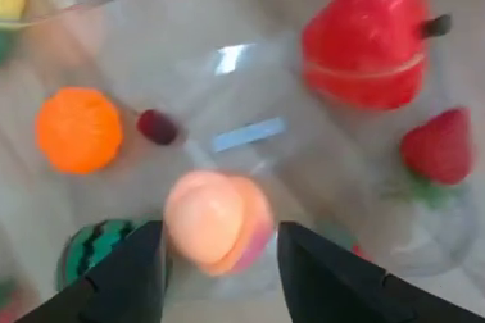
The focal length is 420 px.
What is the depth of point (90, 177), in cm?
27.5
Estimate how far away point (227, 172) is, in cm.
24.9
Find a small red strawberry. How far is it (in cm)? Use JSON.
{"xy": [438, 144], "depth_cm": 19.2}
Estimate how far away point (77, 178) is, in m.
0.278
